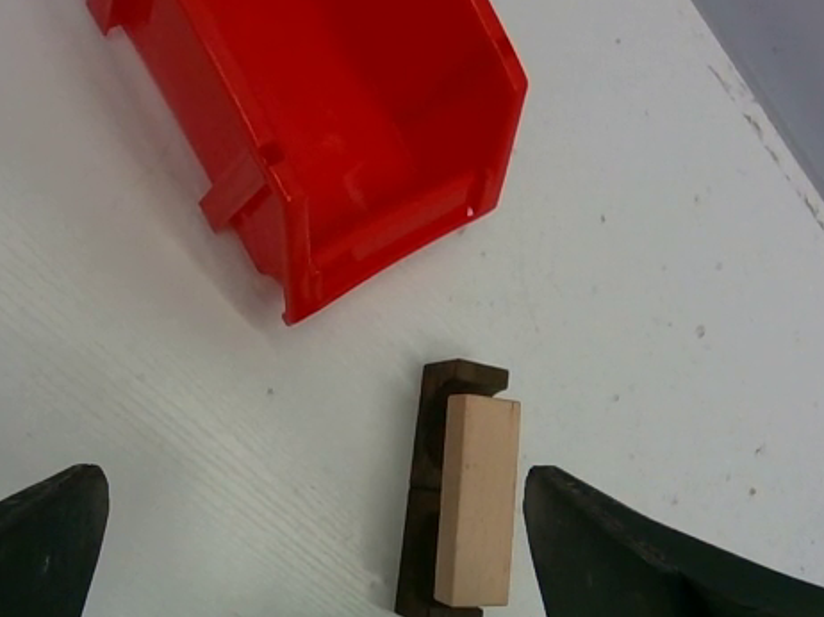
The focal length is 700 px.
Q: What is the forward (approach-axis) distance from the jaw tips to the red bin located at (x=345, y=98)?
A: 24.3 cm
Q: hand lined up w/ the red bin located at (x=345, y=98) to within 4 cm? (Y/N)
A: Y
